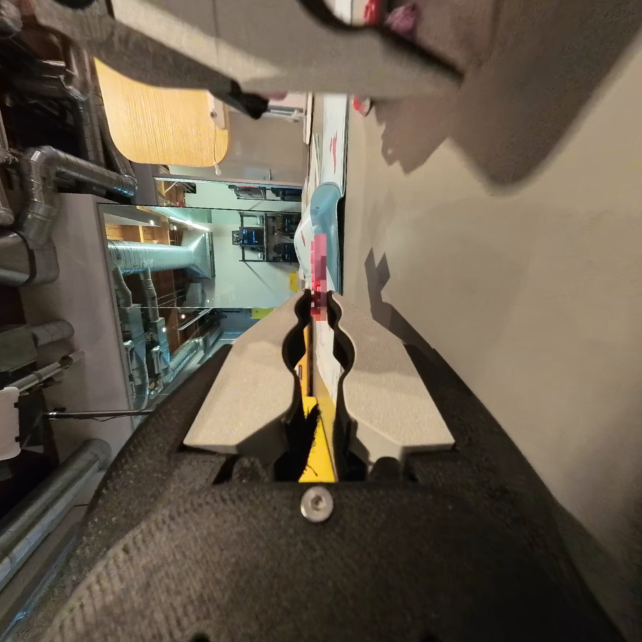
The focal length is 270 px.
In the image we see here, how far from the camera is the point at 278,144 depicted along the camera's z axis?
390.9 centimetres

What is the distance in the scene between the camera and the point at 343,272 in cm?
23.6

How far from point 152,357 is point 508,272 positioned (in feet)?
16.16

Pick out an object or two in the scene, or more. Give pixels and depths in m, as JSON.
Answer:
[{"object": "grey table", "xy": [504, 312], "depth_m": 0.068}, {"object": "pink brick assembly", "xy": [318, 264], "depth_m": 0.136}]

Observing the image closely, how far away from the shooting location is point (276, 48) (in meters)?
0.07

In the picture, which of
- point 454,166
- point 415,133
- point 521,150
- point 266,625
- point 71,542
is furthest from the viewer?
point 71,542

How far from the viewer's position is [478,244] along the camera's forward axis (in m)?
0.08

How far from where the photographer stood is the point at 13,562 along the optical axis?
6.396 feet

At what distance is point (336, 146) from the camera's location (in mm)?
254

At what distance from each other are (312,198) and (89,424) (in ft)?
12.65

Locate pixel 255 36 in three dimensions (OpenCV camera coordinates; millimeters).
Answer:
(-18, -76, 72)

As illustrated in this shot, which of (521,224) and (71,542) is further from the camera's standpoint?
(71,542)

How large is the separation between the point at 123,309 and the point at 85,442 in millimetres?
1534

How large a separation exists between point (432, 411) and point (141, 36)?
138 mm

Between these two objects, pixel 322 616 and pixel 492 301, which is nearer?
pixel 322 616

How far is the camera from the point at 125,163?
10.157ft

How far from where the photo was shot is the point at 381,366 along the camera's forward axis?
0.09 meters

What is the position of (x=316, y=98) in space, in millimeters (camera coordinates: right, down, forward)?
(-7, -332, 401)
